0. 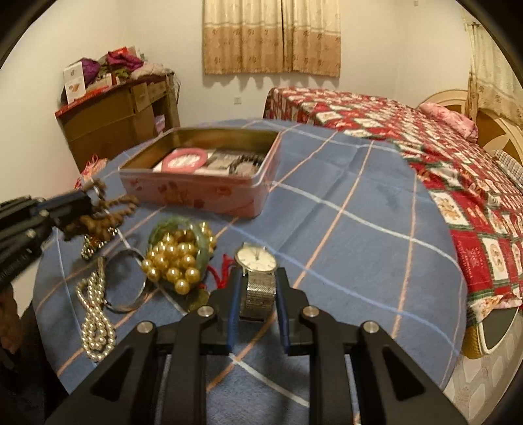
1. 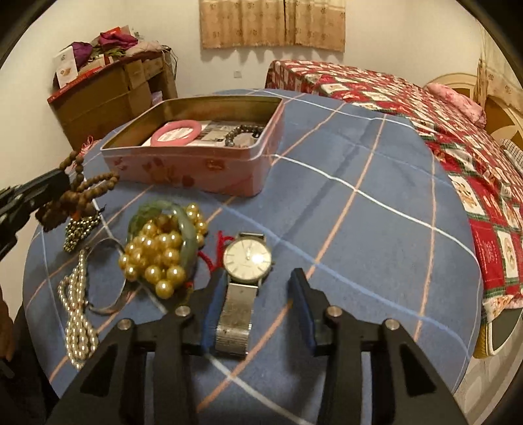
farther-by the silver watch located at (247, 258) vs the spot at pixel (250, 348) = 2.5 cm
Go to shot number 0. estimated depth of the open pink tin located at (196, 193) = 20.5 cm
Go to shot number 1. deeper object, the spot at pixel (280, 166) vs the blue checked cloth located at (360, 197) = the spot at pixel (280, 166)
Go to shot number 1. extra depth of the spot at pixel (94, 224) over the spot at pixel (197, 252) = 3.7 cm
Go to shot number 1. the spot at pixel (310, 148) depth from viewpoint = 22.4 cm
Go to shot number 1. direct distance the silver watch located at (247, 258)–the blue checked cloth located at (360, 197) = 12.2 cm
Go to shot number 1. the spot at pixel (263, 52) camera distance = 152.6 cm
